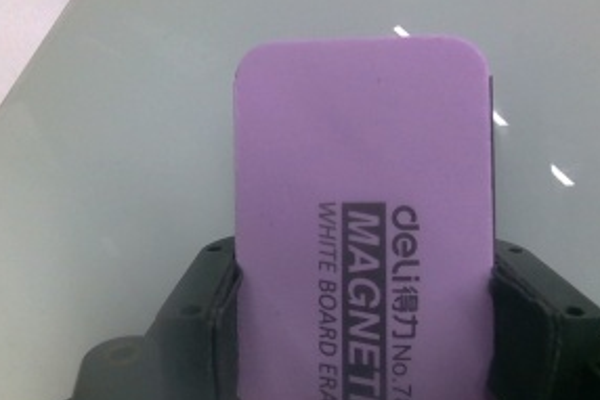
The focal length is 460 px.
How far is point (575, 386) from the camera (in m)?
0.071
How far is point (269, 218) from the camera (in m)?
0.086
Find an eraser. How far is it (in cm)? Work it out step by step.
Pixel: (363, 112)
Edges: (242, 267), (492, 265)
Size in the image = √((492 - 242)² + (267 - 265)²) = 250 px
Actual size ≈ 4.6 cm
Depth = focal length · actual size / size in the image = 460 · 4.6 / 250 = 8.5 cm
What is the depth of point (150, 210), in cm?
15.3
